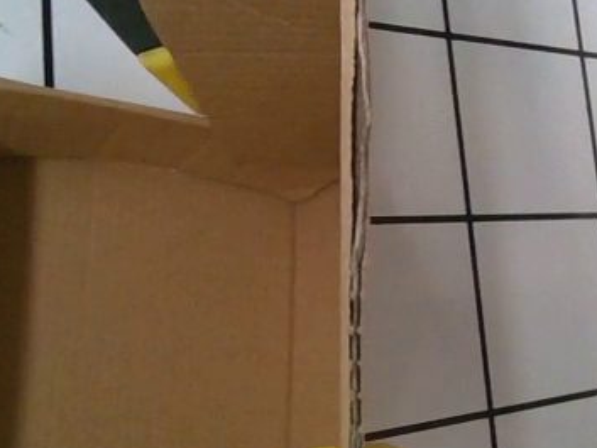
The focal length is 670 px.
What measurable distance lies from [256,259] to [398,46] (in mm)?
138

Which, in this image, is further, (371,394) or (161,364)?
(371,394)

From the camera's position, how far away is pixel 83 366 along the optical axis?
0.841 ft

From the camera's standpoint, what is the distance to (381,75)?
0.336 meters

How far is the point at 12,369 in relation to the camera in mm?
247

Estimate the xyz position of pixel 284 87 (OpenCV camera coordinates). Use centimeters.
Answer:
(-0.3, -3.7, 18.3)

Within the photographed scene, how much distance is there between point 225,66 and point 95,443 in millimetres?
158

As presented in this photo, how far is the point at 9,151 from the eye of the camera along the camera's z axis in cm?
25.2

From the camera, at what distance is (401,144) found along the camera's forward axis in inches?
13.15

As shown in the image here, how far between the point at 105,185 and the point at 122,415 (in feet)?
0.295

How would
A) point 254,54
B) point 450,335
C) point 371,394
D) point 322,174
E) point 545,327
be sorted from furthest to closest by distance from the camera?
point 545,327
point 450,335
point 371,394
point 322,174
point 254,54

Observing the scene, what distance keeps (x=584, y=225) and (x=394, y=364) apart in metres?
0.151

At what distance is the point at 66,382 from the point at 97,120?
0.322 feet

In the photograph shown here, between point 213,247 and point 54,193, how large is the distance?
0.215 feet

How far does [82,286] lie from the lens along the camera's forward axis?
26.1 centimetres

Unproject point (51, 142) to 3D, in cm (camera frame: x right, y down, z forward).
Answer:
(-9.0, -3.0, 25.0)

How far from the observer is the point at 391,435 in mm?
305

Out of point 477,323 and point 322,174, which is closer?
point 322,174

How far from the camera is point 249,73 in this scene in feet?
0.579

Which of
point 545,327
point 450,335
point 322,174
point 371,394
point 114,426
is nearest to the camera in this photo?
point 114,426

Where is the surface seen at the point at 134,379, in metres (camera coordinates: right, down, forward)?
(-0.064, 0.061, 0.262)

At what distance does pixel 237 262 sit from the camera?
11.24 inches

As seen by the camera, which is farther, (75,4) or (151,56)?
(75,4)
